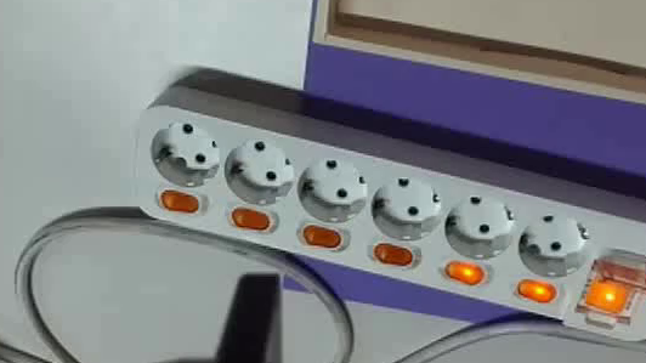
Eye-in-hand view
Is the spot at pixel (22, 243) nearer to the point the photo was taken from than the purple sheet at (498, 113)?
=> no
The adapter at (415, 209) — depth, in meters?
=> 0.508 meters
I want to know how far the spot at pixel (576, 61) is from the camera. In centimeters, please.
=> 47.7 centimeters
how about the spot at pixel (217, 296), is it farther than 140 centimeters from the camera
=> no
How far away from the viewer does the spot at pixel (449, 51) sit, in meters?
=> 0.474 meters
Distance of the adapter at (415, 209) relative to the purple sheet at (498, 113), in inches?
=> 2.8 inches
